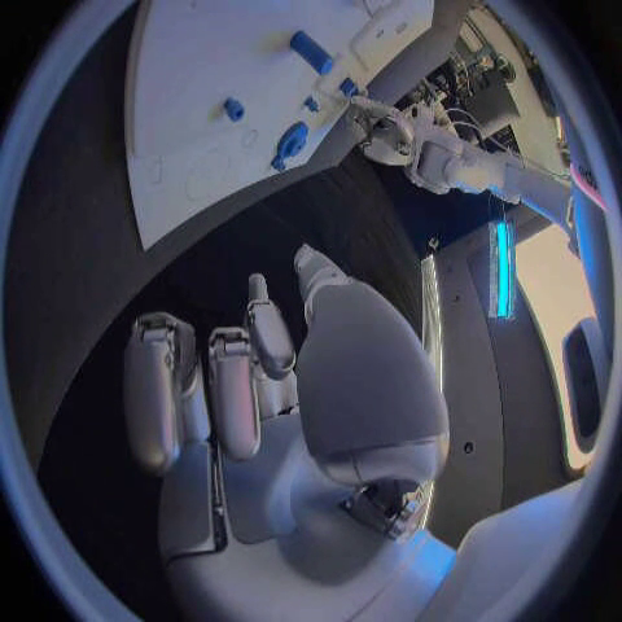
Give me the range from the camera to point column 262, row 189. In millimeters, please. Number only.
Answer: 355
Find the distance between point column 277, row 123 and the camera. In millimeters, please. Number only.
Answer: 183
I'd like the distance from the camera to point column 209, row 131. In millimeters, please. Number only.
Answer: 114
